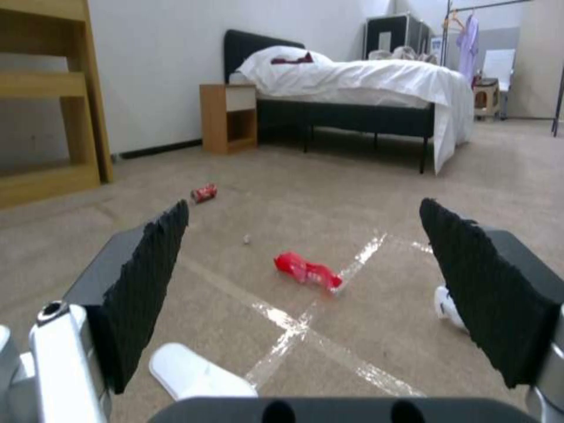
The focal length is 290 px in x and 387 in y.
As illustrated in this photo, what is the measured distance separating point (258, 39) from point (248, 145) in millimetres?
1131

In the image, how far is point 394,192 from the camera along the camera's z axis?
5.328 ft

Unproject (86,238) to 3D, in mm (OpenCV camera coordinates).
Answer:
(-793, 83, 1130)

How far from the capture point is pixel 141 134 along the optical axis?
2.33 metres

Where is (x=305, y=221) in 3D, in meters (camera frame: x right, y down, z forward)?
(0.096, 0.035, 1.278)

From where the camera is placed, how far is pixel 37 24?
1.52 m

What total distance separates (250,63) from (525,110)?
5.06m

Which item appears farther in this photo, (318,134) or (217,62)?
(318,134)

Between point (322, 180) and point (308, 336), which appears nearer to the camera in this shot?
point (308, 336)

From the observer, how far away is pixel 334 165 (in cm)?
214.6

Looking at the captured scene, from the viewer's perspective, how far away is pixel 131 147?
2.28 meters

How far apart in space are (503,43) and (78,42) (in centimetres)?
626.6

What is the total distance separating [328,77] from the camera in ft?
7.50

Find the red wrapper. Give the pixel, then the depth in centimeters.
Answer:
(306, 271), 87.6 centimeters

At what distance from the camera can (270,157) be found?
7.752 feet

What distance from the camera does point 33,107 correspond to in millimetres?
1770

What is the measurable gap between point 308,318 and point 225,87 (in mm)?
1927

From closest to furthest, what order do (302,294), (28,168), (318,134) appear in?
(302,294) < (28,168) < (318,134)
